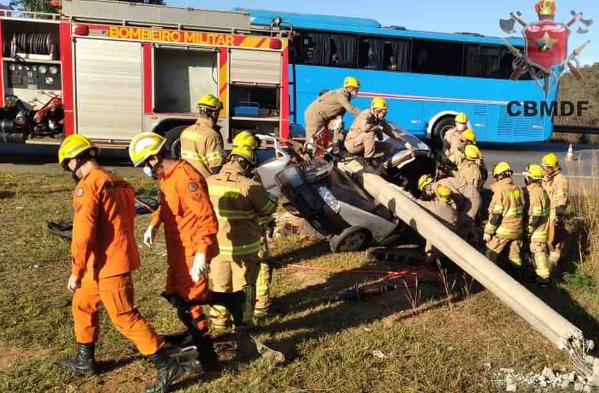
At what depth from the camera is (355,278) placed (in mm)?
5934

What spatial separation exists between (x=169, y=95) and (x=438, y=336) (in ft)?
27.3

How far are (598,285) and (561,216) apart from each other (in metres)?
1.68

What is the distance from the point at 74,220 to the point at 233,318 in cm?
130

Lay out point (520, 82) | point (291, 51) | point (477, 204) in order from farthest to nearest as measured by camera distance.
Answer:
point (520, 82) > point (291, 51) > point (477, 204)

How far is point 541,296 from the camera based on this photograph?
5.78m

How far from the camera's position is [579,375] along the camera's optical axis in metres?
3.97

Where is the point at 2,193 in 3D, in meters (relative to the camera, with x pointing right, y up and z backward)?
(-4.53, 0.05, -8.64)

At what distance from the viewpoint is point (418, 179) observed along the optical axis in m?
8.19

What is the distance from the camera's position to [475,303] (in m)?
5.36

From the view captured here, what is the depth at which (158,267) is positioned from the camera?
5935 millimetres

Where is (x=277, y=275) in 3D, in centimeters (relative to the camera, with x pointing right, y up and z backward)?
(-23, -83, -593)

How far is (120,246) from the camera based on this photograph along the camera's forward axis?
11.2ft

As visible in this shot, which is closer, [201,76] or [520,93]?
[201,76]

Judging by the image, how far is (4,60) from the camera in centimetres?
1041

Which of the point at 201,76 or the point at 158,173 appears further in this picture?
the point at 201,76

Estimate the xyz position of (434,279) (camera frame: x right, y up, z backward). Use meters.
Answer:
(1.41, -0.87, -5.93)

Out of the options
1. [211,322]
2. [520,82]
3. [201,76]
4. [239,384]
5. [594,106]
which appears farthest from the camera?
[594,106]

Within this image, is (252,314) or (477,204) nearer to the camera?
(252,314)

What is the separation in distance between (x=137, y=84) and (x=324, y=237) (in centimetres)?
553

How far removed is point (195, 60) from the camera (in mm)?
11229

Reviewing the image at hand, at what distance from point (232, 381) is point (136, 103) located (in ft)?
26.2

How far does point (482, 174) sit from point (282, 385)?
5118 millimetres
